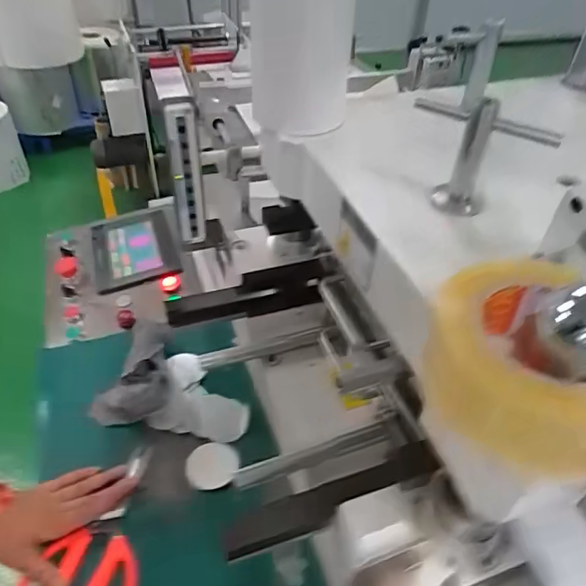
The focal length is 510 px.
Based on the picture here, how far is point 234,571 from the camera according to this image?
0.527 m

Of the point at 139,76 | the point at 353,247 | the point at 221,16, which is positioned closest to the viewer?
the point at 353,247

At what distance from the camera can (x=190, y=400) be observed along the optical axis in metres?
0.675

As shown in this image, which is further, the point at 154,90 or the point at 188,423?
the point at 154,90

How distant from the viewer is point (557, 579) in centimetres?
39.4

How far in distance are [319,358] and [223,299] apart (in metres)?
0.140

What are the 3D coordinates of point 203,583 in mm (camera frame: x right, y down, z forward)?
(-92, 299, 520)

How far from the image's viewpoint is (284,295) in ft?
2.141

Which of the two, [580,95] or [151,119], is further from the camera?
[151,119]

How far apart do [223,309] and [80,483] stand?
0.258 meters

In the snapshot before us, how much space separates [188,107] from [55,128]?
87.22 inches

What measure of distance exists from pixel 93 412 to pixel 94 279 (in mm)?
302

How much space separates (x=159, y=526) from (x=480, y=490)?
1.288ft

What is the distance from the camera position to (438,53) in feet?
2.946

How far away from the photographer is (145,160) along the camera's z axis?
2.329 metres

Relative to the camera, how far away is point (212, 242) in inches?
27.08

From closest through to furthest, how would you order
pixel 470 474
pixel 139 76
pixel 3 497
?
pixel 470 474
pixel 3 497
pixel 139 76

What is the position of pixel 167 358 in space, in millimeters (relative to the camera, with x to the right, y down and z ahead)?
(-182, 95, 737)

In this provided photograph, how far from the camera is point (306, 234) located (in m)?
0.639

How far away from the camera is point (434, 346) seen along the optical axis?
0.325 metres

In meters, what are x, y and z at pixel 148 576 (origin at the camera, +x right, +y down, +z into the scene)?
(-0.150, 0.294, 0.524)

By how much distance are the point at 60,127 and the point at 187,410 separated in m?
2.203

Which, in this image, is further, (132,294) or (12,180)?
(12,180)
